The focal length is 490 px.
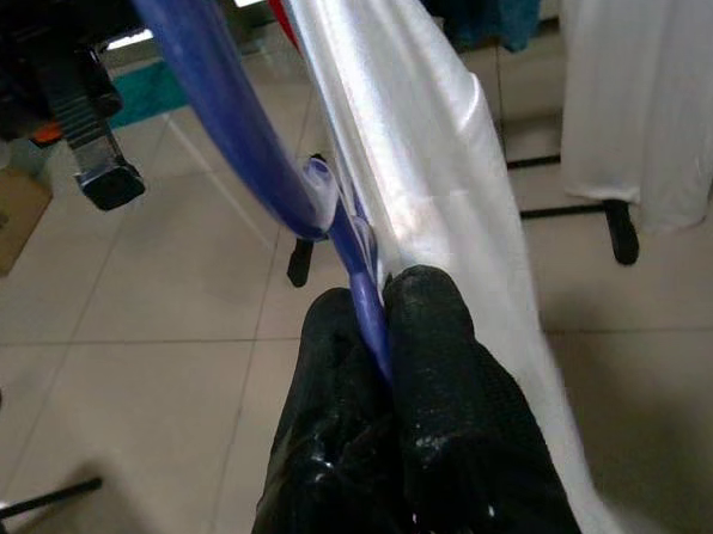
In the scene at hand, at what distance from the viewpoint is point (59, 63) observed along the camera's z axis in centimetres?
15.0

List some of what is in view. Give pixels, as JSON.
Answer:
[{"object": "purple hanger", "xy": [229, 116]}]

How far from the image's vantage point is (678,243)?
0.918 m

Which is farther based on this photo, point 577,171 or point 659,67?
point 577,171

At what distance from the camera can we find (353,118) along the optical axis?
0.411 feet

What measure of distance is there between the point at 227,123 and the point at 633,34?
73.6 centimetres

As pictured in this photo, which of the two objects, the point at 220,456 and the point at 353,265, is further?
the point at 220,456

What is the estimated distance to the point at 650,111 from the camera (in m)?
0.682

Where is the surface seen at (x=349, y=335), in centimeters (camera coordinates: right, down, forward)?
(-0.1, 1.0, 7.4)

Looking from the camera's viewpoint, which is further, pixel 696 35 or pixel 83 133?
pixel 696 35

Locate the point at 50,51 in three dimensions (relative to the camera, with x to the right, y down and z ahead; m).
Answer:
(-0.096, -0.068, 0.151)

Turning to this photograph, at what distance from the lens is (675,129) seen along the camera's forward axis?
0.686 metres

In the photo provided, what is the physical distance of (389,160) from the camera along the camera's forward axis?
126mm

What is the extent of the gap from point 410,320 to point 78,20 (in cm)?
15.1

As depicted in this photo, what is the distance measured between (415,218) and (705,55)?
0.665 m

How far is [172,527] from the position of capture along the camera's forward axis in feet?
3.004

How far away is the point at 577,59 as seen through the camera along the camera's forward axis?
0.689 m

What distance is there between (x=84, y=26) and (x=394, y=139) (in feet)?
0.354
